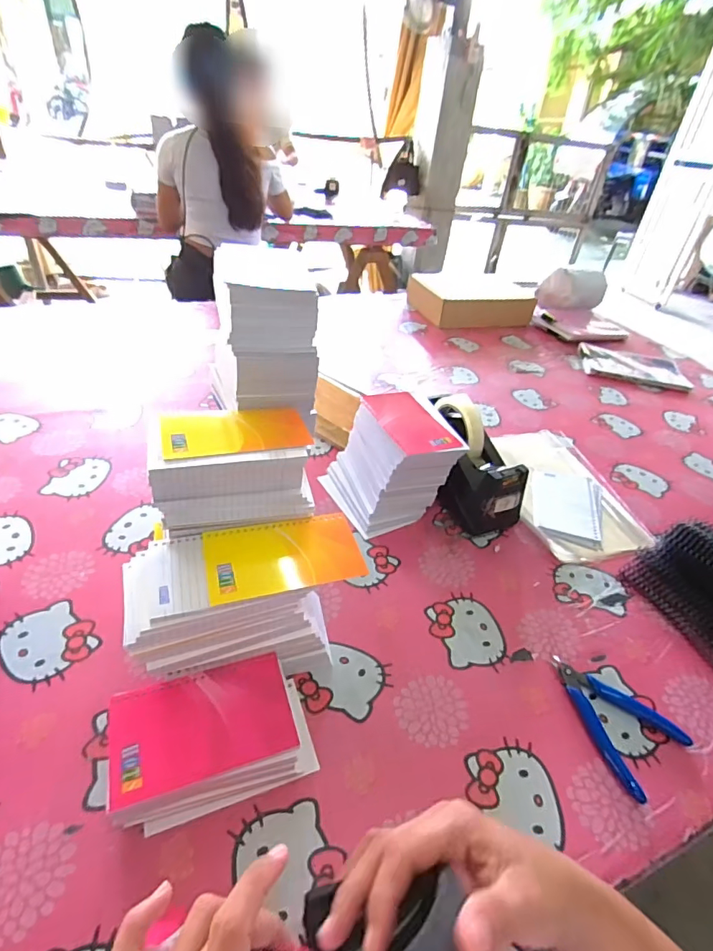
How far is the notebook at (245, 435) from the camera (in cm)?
43.8
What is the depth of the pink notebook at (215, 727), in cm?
36.4
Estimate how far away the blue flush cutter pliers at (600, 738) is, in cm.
43.2
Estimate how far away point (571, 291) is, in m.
1.280
